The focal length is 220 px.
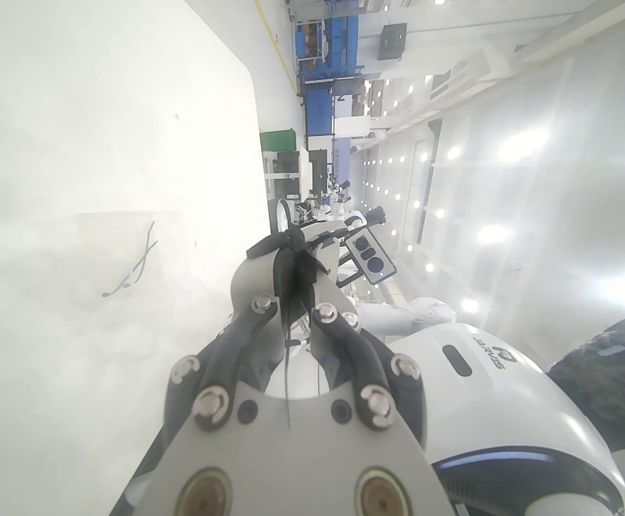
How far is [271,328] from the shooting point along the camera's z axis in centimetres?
9.2

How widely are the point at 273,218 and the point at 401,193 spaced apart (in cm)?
547.2

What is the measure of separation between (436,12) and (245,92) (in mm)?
5811

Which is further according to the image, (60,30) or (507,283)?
(507,283)

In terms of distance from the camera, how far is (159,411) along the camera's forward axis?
1.017 ft

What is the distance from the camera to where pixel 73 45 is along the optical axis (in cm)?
21.1

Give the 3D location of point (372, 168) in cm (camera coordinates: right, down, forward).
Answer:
(224.1, -271.5, 675.4)

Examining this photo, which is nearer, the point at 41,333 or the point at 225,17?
the point at 41,333

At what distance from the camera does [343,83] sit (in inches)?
204.87

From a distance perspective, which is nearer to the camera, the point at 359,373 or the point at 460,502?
the point at 359,373

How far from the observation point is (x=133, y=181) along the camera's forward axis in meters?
0.28

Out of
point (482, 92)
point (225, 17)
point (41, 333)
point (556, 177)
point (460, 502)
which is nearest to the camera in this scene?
point (41, 333)

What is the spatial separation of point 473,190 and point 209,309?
5800 mm

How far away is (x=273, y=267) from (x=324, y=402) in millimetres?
67

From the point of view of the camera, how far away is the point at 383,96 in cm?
610.7

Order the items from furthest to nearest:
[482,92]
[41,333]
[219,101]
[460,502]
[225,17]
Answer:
1. [482,92]
2. [225,17]
3. [219,101]
4. [460,502]
5. [41,333]

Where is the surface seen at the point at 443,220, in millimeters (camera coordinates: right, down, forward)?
(3474, -871, 5309)

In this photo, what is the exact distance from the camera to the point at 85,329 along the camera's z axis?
0.724 feet

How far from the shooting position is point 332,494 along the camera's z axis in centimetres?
4.6

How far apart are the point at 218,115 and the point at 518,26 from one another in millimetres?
6248

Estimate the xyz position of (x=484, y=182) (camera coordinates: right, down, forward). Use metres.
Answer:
(3.673, -1.474, 4.349)

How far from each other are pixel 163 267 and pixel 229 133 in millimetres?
389

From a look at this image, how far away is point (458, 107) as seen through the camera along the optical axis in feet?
16.02
